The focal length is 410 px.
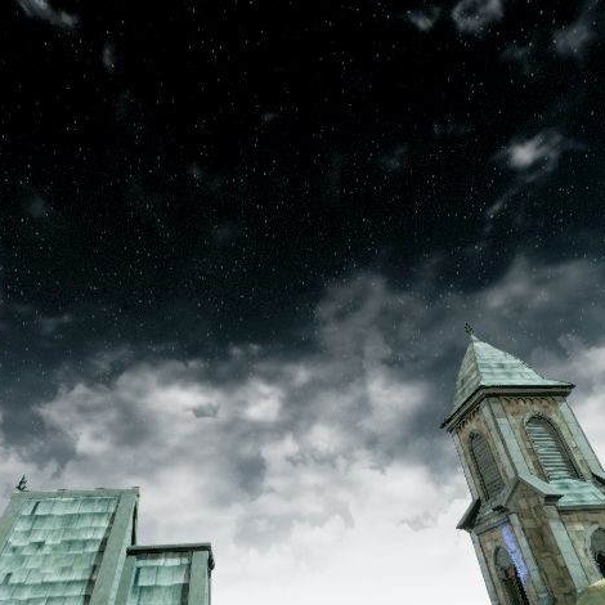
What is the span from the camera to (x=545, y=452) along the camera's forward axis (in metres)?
22.3

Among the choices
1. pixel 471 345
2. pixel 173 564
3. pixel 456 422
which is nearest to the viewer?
pixel 173 564

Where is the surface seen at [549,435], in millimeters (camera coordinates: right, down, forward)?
(13350, 7499, 22936)

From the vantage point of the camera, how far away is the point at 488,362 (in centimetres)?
2668

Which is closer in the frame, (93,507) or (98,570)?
(98,570)

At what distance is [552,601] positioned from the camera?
1762 centimetres

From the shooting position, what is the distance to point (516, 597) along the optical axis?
21.9 metres

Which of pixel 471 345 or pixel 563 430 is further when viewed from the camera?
pixel 471 345

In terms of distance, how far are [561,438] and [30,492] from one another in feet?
88.8

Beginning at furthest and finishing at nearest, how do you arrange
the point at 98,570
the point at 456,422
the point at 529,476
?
the point at 456,422 → the point at 529,476 → the point at 98,570

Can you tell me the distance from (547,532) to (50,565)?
21.5 m

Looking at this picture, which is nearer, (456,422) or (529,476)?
(529,476)

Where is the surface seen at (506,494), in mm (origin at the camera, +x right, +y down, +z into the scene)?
(9922, 9630, 20336)

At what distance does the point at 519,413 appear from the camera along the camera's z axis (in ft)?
77.2

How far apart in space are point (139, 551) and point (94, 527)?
7.36ft

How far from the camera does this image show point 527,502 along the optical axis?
20377 mm

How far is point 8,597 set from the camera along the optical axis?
46.0 feet

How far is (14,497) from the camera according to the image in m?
17.6

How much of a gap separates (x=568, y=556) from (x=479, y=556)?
5704 mm

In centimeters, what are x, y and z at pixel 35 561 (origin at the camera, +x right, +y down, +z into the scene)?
(-1068, 1049, 1532)

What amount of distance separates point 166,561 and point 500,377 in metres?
20.8

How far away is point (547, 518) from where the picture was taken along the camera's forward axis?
62.8 feet

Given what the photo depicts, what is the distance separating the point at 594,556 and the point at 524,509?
298 centimetres
